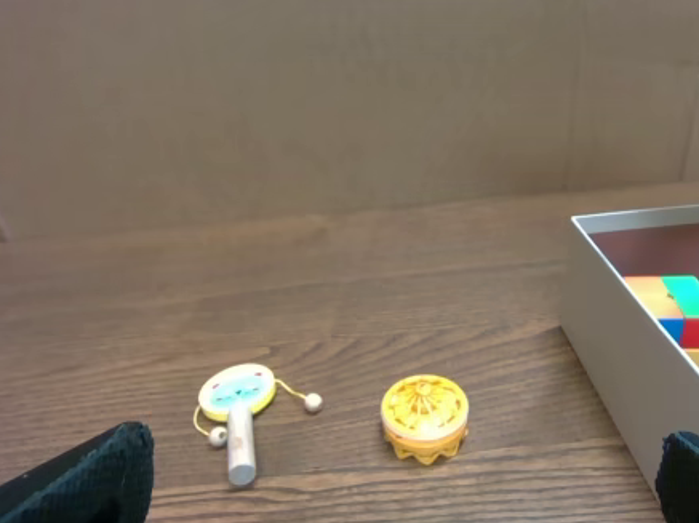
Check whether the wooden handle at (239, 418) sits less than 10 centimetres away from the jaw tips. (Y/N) N
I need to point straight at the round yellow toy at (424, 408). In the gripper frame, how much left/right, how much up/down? 1.0 centimetres to the right; 13.7 centimetres down
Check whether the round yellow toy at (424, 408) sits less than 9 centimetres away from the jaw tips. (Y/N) N
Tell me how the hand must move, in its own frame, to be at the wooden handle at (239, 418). 10.3 centimetres to the left; 14.9 centimetres down; 17.1 centimetres forward
